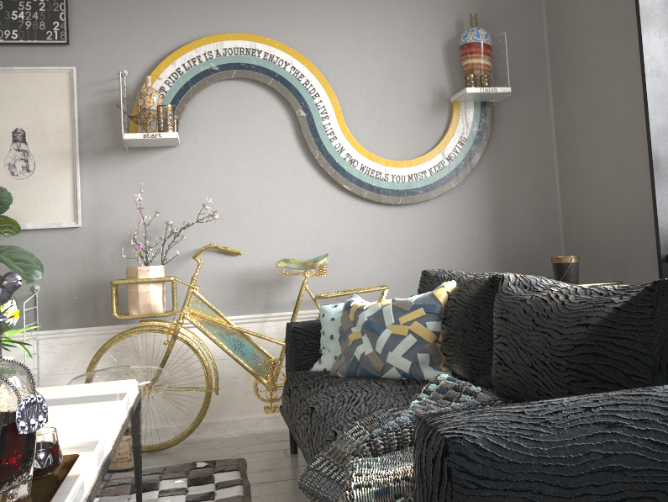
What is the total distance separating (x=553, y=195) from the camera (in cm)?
420

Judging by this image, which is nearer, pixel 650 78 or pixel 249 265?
pixel 650 78

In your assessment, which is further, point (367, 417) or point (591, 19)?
point (591, 19)

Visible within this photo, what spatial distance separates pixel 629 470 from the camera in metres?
1.28

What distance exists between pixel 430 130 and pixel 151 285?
1700mm

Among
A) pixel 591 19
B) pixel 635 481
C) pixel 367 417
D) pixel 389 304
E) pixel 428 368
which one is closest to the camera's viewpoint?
pixel 635 481

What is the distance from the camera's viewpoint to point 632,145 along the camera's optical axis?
3437mm

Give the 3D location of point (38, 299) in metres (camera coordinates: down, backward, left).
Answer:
(0.23, -3.72, 1.44)

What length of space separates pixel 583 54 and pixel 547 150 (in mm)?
609

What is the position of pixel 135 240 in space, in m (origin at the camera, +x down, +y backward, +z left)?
(-0.05, -3.60, 0.94)

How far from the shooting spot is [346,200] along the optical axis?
399cm

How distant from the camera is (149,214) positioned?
3.82 meters

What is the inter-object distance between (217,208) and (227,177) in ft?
0.56

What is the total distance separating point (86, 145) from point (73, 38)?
549mm

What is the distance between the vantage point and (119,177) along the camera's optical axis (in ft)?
12.4

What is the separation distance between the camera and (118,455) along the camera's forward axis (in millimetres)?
3310

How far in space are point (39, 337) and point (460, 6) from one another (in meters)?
2.83

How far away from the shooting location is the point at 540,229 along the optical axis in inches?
165

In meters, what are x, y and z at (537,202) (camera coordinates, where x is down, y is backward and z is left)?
(-0.28, -4.18, -1.16)

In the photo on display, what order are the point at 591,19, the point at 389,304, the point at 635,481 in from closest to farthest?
the point at 635,481 < the point at 389,304 < the point at 591,19

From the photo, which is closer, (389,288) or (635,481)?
(635,481)

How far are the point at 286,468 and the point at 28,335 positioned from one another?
1461 millimetres

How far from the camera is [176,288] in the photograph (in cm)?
369
